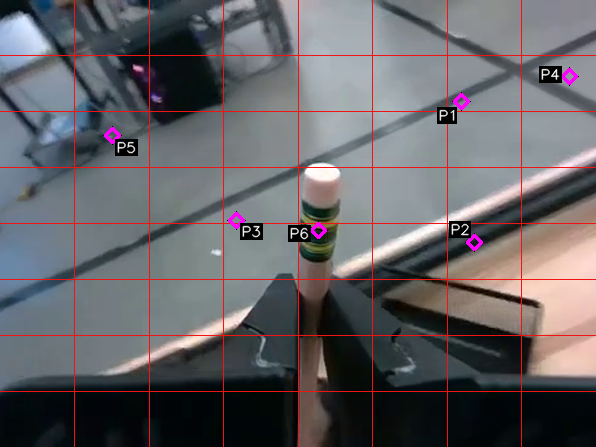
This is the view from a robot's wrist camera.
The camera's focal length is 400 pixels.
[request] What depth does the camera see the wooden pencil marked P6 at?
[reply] 0.09m from the camera.
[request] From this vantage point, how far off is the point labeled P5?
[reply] Estimated at 2.78m.
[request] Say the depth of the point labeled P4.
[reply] I'd say 1.85m.
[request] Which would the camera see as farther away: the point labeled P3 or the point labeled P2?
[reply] That would be the point labeled P3.
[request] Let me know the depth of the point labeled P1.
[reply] About 1.95m from the camera.
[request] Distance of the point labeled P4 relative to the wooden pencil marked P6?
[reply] Around 2.25m.
